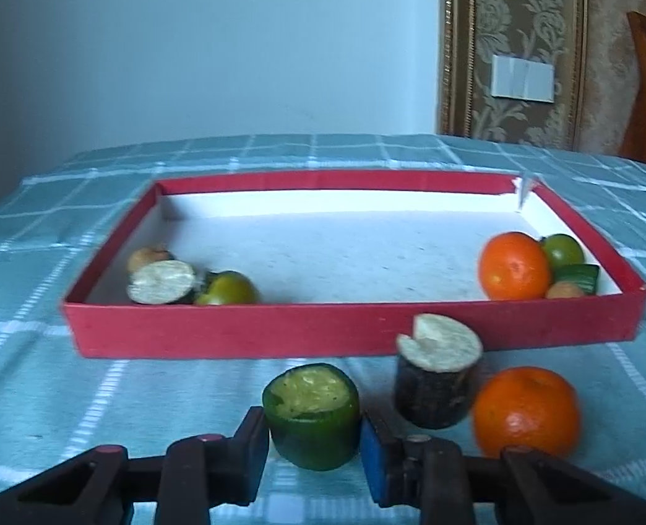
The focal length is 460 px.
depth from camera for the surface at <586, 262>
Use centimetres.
28.5 cm
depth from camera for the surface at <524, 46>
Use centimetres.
85.3 cm
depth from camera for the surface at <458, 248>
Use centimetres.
32.5 cm
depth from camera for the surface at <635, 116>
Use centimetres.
100.5 cm
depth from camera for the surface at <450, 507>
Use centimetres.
7.0 cm
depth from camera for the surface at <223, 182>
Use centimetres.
36.8 cm
